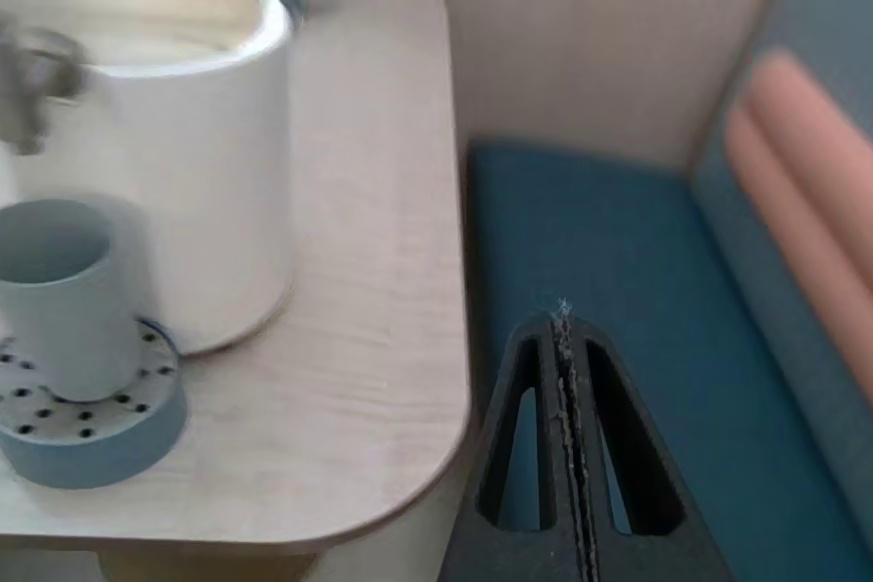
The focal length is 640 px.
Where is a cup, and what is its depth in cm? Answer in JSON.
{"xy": [37, 252], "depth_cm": 38.5}
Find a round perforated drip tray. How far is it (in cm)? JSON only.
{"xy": [77, 445], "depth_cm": 39.8}
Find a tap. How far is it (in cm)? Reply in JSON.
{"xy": [15, 73], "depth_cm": 30.0}
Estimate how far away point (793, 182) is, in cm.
112.7
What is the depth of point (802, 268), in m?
1.07
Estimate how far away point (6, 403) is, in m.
0.41
